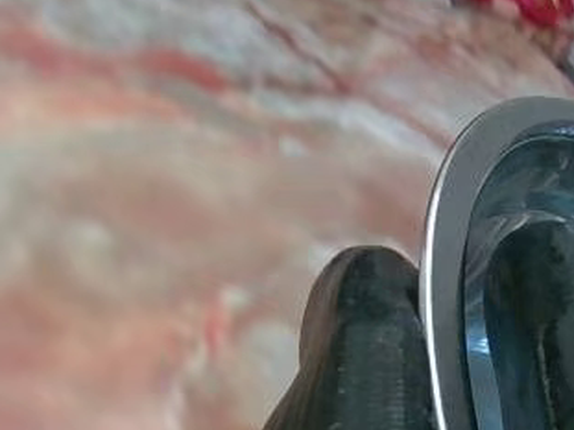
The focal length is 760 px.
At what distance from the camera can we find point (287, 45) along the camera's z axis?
0.555m

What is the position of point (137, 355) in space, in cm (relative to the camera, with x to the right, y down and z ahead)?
(-5.0, 4.8, 26.3)

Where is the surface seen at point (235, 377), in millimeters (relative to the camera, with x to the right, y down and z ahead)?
(-17, 57, 265)

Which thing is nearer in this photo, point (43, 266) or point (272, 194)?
point (43, 266)

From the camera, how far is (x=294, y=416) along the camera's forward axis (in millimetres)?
66

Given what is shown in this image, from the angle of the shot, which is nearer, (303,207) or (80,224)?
(80,224)

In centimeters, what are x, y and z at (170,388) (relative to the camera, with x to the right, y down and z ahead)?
(-3.8, 5.8, 25.4)

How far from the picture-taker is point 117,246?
0.308 metres

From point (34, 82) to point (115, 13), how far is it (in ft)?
0.404

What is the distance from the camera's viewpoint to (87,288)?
0.283 meters

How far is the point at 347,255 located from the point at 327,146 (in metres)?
0.345

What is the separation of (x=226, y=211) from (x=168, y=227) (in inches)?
1.29

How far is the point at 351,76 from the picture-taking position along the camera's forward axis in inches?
21.39

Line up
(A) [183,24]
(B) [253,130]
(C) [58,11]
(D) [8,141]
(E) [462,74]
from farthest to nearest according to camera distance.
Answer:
(E) [462,74] → (A) [183,24] → (C) [58,11] → (B) [253,130] → (D) [8,141]

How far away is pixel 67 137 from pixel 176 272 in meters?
0.101

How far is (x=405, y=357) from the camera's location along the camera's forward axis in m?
0.071

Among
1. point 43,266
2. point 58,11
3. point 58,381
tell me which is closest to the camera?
point 58,381

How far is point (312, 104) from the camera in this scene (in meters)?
0.481

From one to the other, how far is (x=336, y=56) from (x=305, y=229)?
0.249 metres

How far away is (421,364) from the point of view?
7.2 cm

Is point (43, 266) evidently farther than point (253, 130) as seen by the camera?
No

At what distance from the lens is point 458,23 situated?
777mm

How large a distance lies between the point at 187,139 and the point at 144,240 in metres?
0.095
